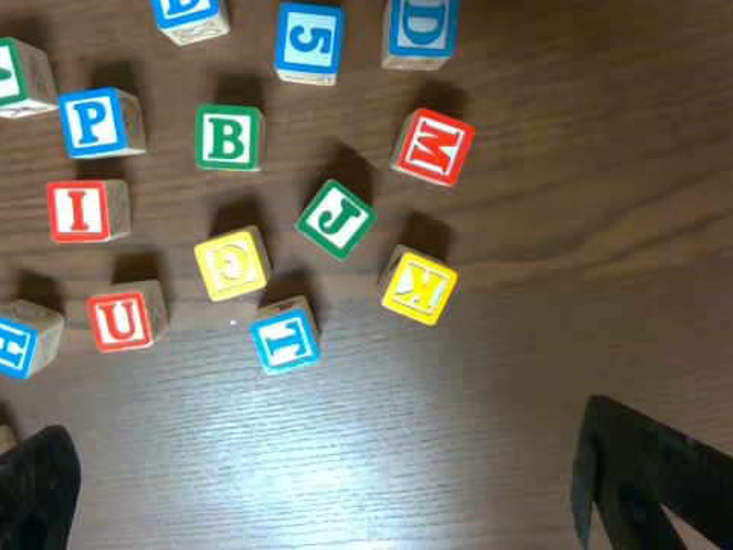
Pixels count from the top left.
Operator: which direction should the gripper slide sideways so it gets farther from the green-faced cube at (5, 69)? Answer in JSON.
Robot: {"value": "right"}
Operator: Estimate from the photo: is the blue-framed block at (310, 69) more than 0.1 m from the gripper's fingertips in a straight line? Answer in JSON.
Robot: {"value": true}
